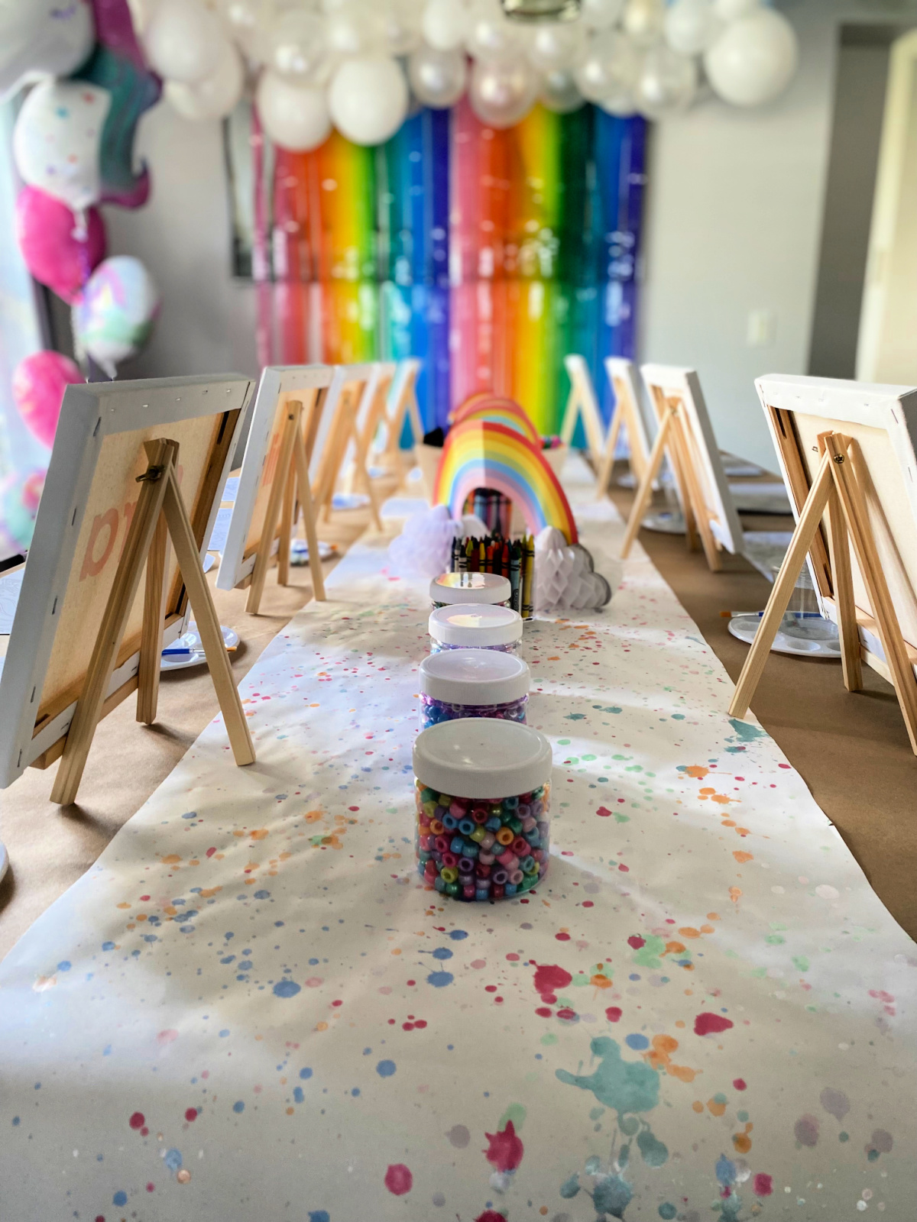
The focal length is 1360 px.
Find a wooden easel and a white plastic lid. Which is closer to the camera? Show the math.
Wooden easel: at (118, 608), depth: about 85.9 cm
White plastic lid: at (482, 758), depth: about 78.0 cm
Depths: 78.0 < 85.9
Closer to the camera: white plastic lid
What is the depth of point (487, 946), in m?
0.771
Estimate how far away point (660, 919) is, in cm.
79.2
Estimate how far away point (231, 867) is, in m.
0.827
